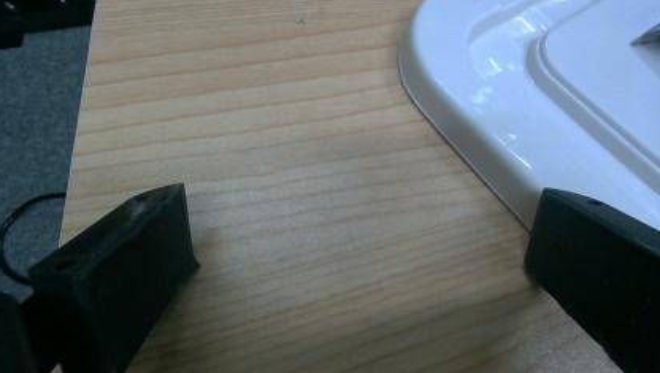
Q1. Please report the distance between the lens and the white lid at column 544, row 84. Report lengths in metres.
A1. About 0.119 m

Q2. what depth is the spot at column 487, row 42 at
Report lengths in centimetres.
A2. About 12.5 cm

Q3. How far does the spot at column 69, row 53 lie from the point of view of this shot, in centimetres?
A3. About 95.3 cm

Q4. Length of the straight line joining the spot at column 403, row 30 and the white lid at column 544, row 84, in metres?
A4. About 0.056 m

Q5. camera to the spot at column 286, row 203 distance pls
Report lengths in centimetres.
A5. About 10.7 cm

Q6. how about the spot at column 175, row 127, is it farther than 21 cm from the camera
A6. No

